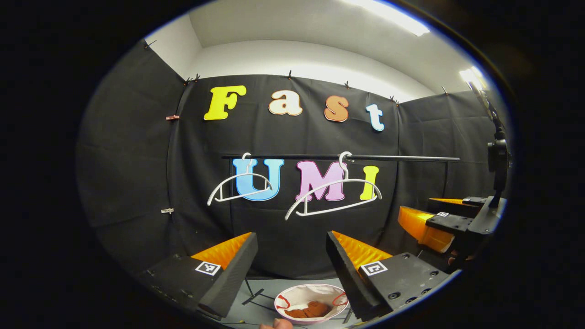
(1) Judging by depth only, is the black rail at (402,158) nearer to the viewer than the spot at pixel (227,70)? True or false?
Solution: true
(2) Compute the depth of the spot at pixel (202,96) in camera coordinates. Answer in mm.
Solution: It's about 837 mm away.
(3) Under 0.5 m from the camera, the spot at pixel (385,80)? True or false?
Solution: false
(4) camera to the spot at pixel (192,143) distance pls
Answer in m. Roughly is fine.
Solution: Maybe 0.83 m.
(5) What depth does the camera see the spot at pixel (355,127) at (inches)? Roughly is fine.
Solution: Close to 42 in.
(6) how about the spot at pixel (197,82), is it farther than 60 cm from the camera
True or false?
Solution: true
